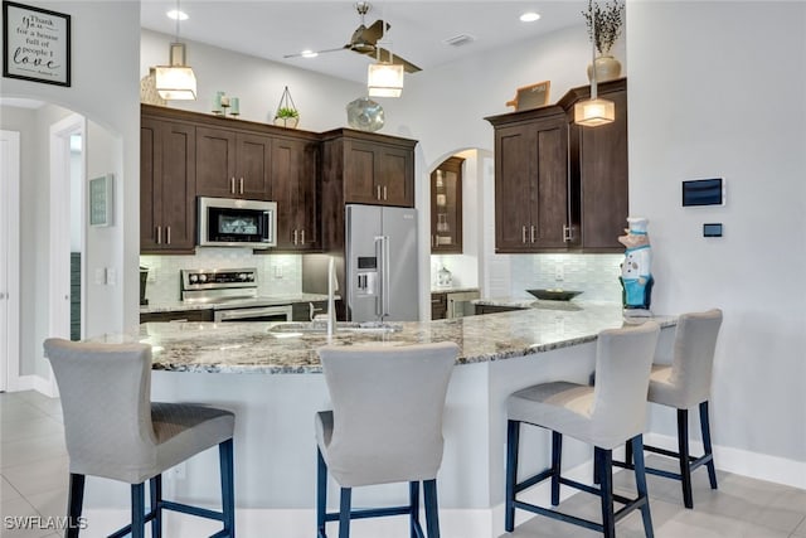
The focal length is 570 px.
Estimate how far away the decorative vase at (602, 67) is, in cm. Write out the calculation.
Opposite edges: (587, 69), (621, 69)
True span ≈ 25.1 cm
Span in pixels = 621 − 587 = 34 px
Distance from the camera = focal length × true span / span in pixels = 570 × 25.1 / 34 = 420.8 cm
